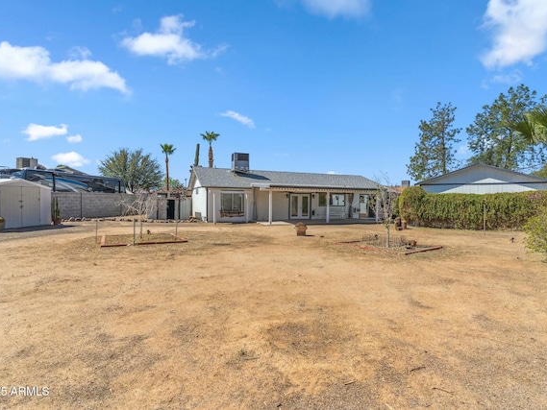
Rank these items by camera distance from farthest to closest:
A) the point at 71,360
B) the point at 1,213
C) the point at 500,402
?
the point at 1,213 > the point at 71,360 > the point at 500,402

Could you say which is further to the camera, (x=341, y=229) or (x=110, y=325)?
(x=341, y=229)

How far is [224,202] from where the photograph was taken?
2186 centimetres

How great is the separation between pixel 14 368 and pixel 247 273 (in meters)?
4.43

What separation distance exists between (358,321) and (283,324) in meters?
1.03

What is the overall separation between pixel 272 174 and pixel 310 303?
2221cm

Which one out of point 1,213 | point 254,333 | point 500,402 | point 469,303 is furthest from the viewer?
point 1,213

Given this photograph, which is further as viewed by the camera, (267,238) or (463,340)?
(267,238)

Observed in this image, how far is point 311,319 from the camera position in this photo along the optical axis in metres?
4.35

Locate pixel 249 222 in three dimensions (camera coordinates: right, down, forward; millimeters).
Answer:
(-1623, 1207, 22018)

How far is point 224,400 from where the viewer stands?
2.60 m

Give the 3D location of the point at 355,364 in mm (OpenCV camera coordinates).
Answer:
(818, 1591, 3127)

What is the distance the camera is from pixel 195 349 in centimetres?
350

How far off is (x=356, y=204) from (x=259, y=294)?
22.4 metres

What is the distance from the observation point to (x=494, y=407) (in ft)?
8.02

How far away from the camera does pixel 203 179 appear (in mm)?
21990

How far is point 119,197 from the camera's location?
86.6 feet

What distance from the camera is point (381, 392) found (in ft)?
8.74

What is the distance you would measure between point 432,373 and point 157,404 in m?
2.45

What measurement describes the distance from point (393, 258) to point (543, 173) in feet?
120

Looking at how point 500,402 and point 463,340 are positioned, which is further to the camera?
point 463,340

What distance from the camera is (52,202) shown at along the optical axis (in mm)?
20443

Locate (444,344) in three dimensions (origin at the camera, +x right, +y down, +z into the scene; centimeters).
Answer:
(196, 160, 355)
